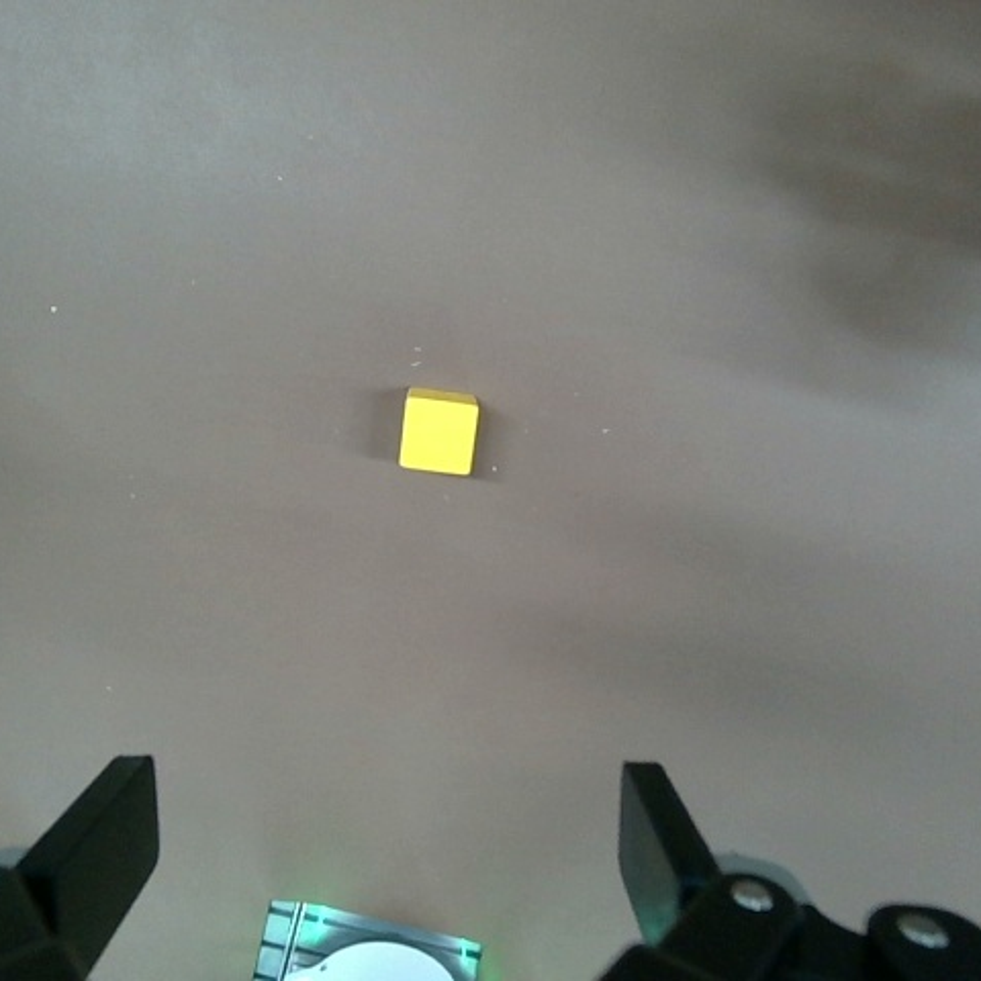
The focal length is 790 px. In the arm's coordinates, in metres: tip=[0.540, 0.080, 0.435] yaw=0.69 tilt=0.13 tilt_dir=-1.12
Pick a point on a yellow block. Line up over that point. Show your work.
Yellow block: pixel (440, 419)
Where the gripper would land: (443, 445)
Gap right in the picture ≈ -0.002 m
Gap up in the picture ≈ 0.018 m
Picture right, in the arm's axes = (cos(yaw), sin(yaw)) = (cos(0.69), sin(0.69)) = (0.771, 0.637)
Picture up, in the arm's axes = (-sin(yaw), cos(yaw)) = (-0.637, 0.771)
Move = gap right * picture right + gap up * picture up = -0.002 * (0.771, 0.637) + 0.018 * (-0.637, 0.771) = (-0.013, 0.013) m
Goal = tip + move = (0.540, 0.080) + (-0.013, 0.013) = (0.527, 0.093) m
Length of the move = sqrt((-0.013)^2 + 0.013^2) = 0.018 m
Lined up already (within 0.02 m)? 0.018 < 0.02, so yes
